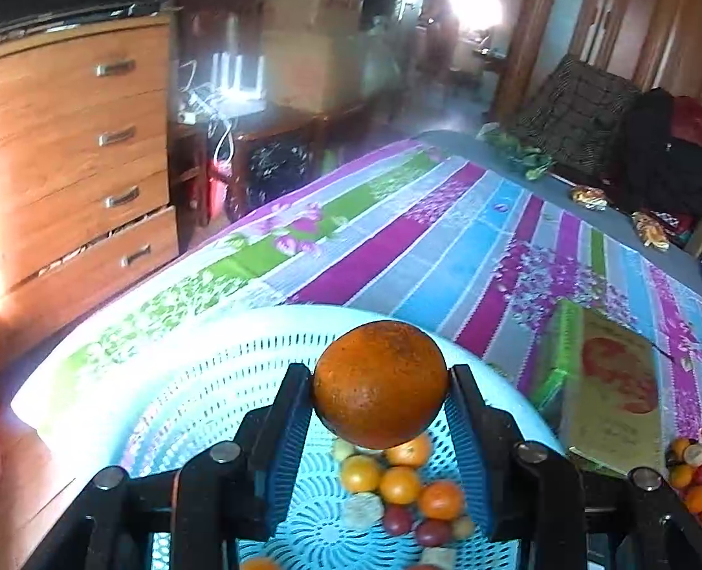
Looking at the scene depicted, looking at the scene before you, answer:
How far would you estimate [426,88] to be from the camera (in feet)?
7.167

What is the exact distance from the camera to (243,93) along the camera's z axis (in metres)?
1.297

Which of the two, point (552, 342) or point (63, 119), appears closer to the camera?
point (552, 342)

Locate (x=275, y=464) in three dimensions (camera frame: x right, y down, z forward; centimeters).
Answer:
(-1.6, 3.8, 7.7)

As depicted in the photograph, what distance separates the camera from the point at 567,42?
1.533 m

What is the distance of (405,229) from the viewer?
70.9 cm

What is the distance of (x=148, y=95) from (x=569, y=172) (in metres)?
1.741

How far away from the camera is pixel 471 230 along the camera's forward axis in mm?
758

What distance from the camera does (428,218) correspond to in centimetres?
76.2

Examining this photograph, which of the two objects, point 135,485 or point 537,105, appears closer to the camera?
point 135,485

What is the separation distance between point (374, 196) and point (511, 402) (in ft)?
1.798

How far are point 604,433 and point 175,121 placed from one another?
1.284 m

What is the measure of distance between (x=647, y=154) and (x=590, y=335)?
4.586 feet

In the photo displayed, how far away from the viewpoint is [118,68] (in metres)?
0.742

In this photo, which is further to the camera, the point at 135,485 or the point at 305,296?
the point at 305,296

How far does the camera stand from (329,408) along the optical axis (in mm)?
107

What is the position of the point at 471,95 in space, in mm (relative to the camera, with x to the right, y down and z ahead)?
(698, -1121, 2075)
